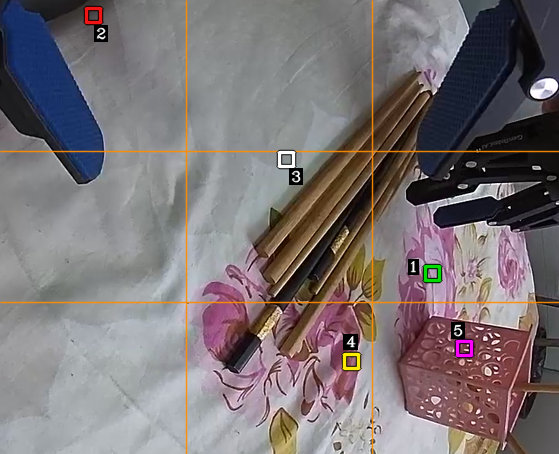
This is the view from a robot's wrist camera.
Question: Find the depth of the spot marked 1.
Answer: Roughly 35.6 cm.

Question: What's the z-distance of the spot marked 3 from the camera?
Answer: It's 22.4 cm away.

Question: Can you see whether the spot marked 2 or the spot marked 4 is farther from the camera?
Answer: The spot marked 4 is further away.

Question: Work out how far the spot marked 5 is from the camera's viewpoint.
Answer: Roughly 30.4 cm from the viewpoint.

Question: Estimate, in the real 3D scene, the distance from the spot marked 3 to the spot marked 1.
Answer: About 20.5 cm.

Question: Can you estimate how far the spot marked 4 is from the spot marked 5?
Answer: Somewhere around 10.9 cm.

